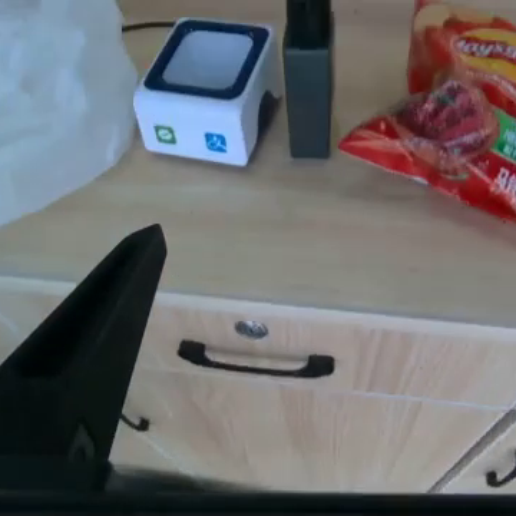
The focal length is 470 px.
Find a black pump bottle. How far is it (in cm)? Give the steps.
Pixel: (308, 86)
Edges: (284, 79), (333, 79)
Size in pixels = 333 - 284 = 49 px
Actual size ≈ 3.6 cm
Depth = focal length × actual size / size in pixels = 470 × 3.6 / 49 = 34.5 cm
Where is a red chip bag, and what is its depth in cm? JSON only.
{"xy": [475, 122], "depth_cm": 36.3}
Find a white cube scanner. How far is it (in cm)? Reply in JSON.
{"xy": [207, 93], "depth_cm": 37.4}
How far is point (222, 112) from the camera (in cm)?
37.1
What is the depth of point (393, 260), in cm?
36.6
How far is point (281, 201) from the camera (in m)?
0.393
